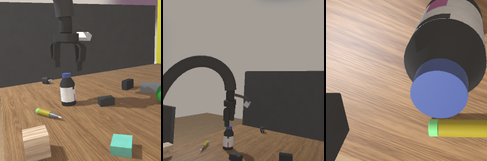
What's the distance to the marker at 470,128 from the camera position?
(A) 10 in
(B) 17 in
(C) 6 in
A
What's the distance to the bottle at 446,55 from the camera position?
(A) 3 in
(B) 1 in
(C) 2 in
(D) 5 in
D
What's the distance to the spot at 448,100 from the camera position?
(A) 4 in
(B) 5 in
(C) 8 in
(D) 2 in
B
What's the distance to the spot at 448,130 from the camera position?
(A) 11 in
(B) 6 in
A
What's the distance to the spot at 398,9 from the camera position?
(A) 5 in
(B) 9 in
B
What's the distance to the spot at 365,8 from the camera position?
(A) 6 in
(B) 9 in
B
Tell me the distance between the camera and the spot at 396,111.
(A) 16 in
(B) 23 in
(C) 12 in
C
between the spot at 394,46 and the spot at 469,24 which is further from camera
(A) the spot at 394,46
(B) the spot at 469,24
A
